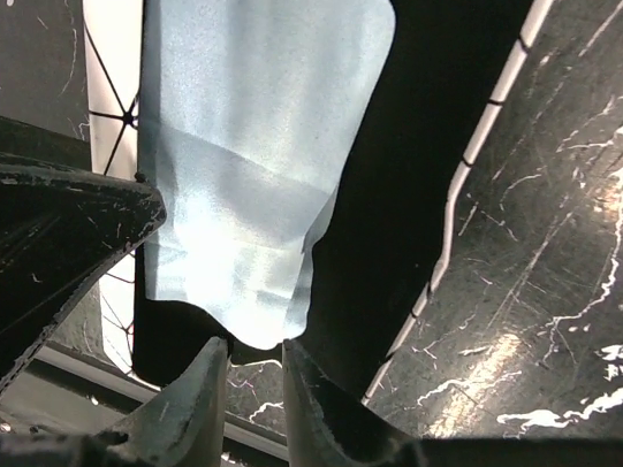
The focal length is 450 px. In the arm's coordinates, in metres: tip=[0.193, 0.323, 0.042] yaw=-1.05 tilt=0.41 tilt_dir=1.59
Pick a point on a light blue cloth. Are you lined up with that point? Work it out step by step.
Light blue cloth: at (266, 51)
Going straight down, the gripper lands at: (253, 299)
Offset right in the image ~ -0.001 m
Offset up in the image ~ 0.074 m
Image right, in the arm's axes = (cos(yaw), sin(yaw)) = (cos(-1.05), sin(-1.05)) = (0.498, -0.867)
Image up, in the arm's axes = (-sin(yaw), cos(yaw)) = (0.867, 0.498)
Move = offset right * image right + offset up * image up = -0.001 * (0.498, -0.867) + 0.074 * (0.867, 0.498) = (0.064, 0.038) m
Target = tip + move = (0.193, 0.323) + (0.064, 0.038) = (0.257, 0.361) m
Distance to move = sqrt(0.064**2 + 0.038**2) = 0.074 m
Lined up (within 0.02 m)? 0.074 >= 0.02, so no
